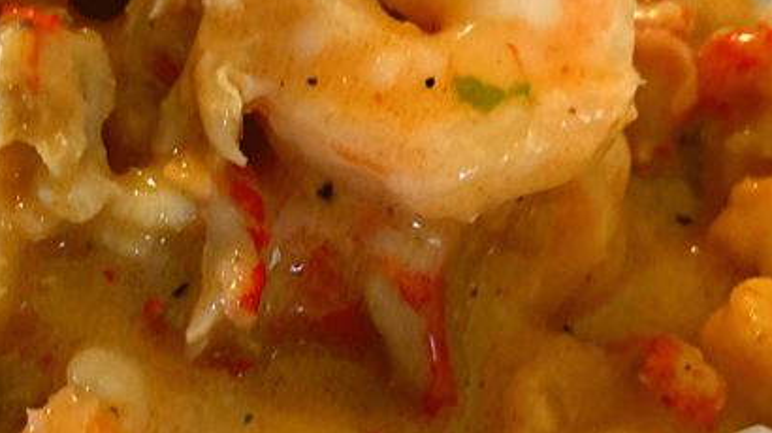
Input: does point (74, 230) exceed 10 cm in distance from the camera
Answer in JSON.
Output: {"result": true}
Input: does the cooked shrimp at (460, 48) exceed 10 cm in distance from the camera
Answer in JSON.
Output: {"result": true}
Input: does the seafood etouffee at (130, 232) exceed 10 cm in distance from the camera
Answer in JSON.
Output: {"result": true}
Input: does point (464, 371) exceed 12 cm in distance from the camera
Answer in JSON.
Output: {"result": true}
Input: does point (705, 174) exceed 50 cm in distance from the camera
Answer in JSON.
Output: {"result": false}
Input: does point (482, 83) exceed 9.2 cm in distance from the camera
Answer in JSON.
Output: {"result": true}
